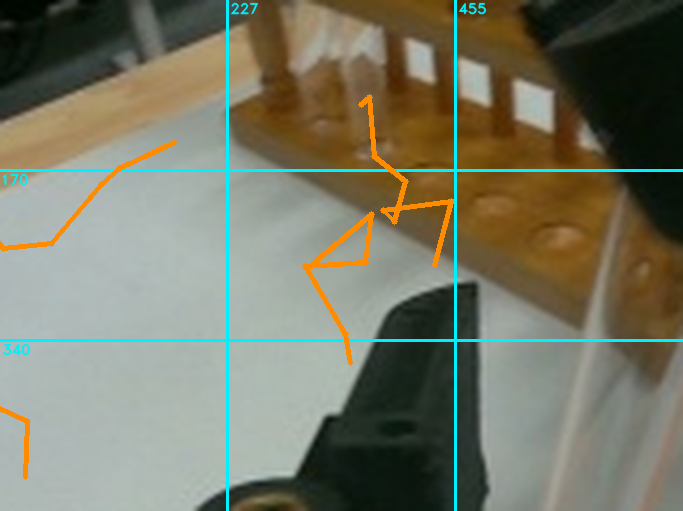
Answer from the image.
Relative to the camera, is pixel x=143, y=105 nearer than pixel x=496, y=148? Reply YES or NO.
NO
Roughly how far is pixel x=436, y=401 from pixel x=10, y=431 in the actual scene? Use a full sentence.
Measured in 3D, the distance from pixel x=436, y=401 to pixel x=10, y=431 is 23.3 centimeters.
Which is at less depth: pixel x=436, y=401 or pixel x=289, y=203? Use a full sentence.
Comparing how far pixel x=436, y=401 and pixel x=289, y=203 are from the camera, the nearer is pixel x=436, y=401.
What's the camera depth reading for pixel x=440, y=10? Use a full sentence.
Pixel x=440, y=10 sits 27.4 centimeters from the camera.
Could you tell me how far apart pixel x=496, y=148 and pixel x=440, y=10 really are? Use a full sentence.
distance from pixel x=496, y=148 to pixel x=440, y=10 is roughly 8.2 centimeters
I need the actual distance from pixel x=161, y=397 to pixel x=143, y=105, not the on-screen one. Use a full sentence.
Measured in 3D, the distance from pixel x=161, y=397 to pixel x=143, y=105 is 23.6 centimeters.
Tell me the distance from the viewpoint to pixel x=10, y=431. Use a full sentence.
From the viewpoint of this photo, pixel x=10, y=431 is 28.8 centimeters away.
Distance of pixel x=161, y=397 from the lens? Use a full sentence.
From the lens, pixel x=161, y=397 is about 28.9 centimeters away.
